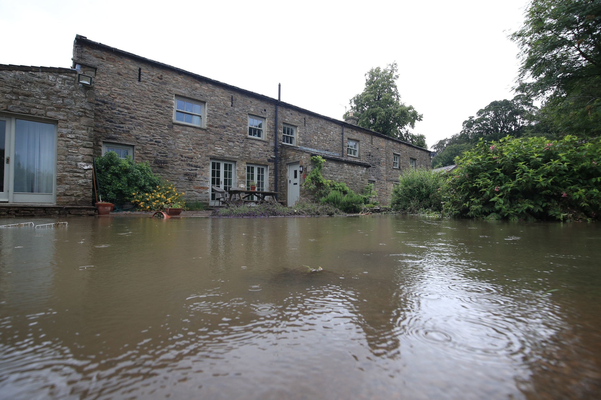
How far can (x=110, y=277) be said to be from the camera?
1.12 m

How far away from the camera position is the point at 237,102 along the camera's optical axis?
1101 centimetres

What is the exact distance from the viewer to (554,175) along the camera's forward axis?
469 centimetres

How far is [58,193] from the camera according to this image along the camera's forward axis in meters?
6.05

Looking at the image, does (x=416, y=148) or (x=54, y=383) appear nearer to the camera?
(x=54, y=383)

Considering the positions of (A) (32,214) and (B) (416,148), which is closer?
(A) (32,214)

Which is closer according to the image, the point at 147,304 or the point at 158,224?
the point at 147,304

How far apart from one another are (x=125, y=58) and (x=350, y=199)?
8262 millimetres

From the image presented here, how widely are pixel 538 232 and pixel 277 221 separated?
3.56 m

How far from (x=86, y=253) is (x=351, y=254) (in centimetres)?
157

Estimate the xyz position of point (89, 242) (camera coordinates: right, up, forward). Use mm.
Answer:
(-1576, -321, 2070)

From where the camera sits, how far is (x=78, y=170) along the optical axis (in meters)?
6.29

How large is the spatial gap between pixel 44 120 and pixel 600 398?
861 centimetres

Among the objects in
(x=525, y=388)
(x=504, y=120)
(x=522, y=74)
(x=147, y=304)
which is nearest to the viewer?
(x=525, y=388)

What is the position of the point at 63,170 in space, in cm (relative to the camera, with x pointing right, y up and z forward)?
(-526, 65, 615)

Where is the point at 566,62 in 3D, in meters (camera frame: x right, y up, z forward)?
(8.10, 4.20, 8.44)

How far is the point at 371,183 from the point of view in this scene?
44.0 feet

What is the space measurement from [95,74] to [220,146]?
4141 mm

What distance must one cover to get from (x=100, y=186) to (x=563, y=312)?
911 cm

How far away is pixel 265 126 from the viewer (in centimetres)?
1196

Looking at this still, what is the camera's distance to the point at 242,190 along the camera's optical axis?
8516mm

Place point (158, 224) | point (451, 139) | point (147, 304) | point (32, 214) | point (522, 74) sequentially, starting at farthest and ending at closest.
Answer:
point (451, 139)
point (522, 74)
point (32, 214)
point (158, 224)
point (147, 304)

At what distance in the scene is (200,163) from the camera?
9.90 meters
